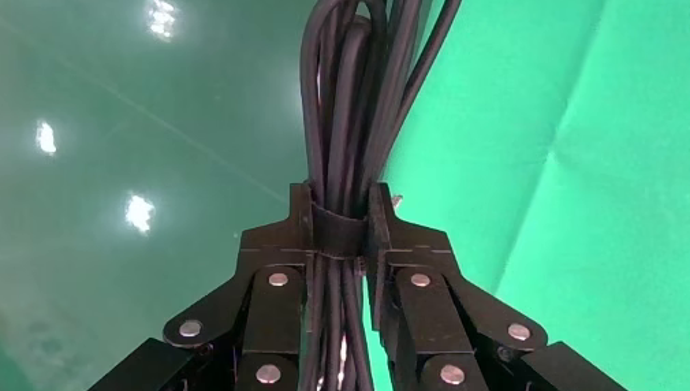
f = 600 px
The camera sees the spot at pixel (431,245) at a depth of 0.14 meters.
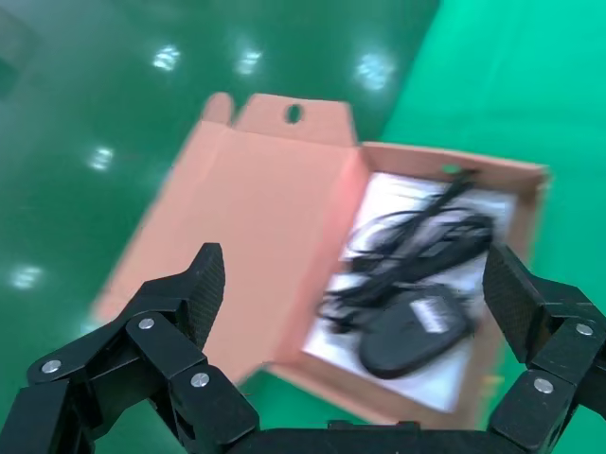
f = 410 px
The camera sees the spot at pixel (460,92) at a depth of 0.42 meters.
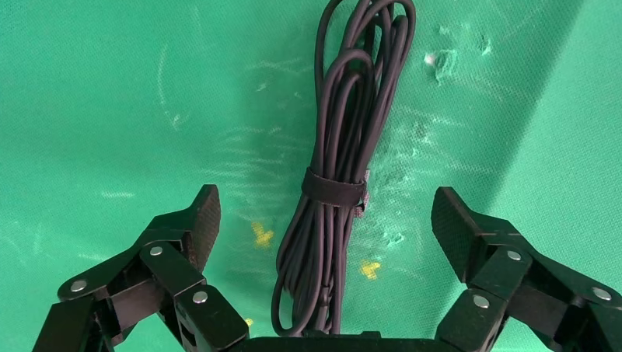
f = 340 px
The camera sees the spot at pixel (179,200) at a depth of 0.18 meters.
